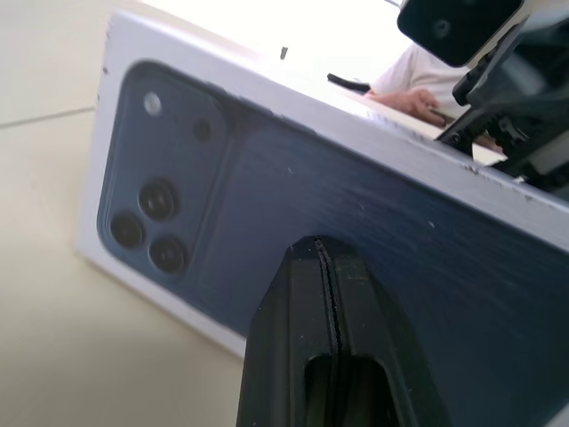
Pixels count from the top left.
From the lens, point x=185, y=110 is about 105 mm away.
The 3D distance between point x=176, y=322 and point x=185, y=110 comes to 73 mm.
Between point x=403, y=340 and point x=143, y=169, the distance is 94 mm.
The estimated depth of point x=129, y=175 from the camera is 118 mm.
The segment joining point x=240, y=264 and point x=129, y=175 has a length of 48 mm.
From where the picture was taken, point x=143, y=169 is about 115 mm away.
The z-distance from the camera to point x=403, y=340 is 62 mm.
